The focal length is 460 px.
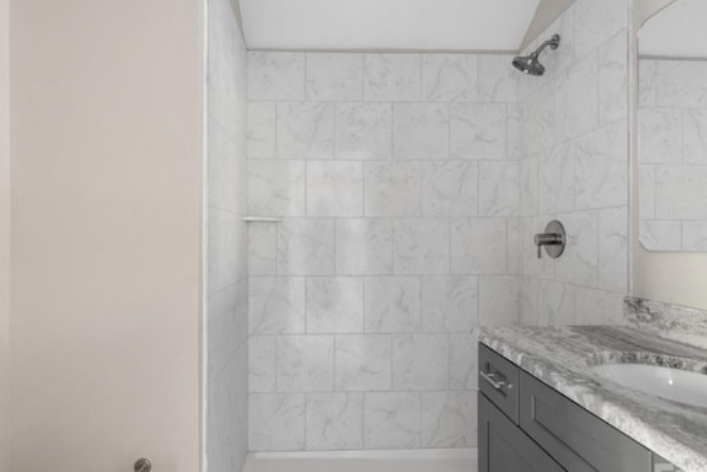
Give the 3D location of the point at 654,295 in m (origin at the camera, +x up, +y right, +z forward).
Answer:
(-0.20, 0.99, 1.56)

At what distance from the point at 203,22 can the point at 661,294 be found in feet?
5.72

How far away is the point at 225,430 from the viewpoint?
1.89 metres

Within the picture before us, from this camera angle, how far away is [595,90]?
1844 millimetres

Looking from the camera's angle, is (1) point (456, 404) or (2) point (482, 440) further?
(1) point (456, 404)

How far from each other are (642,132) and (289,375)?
1.97m

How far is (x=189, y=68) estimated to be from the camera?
4.94 feet

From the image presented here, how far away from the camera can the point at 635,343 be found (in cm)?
136

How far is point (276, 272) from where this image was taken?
2.52 m

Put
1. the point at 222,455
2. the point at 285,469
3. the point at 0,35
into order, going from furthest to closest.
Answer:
the point at 285,469 > the point at 222,455 > the point at 0,35

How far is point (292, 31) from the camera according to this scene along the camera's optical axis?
7.96 feet

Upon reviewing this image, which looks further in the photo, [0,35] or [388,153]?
[388,153]

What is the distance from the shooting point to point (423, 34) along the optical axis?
2487 mm

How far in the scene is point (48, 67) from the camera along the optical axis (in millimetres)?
1485

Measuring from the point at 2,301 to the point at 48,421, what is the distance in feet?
1.39

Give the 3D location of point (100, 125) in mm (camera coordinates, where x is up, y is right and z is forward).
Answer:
(361, -829, 1495)

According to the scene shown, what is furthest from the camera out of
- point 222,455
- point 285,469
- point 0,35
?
point 285,469

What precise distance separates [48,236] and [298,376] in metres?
1.47

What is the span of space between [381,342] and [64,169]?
5.71ft

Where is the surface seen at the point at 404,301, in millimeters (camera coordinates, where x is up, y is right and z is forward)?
(-363, 278, 2578)

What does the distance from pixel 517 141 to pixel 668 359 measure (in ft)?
5.36

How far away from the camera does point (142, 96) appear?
150 cm

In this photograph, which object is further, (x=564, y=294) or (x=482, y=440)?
(x=564, y=294)
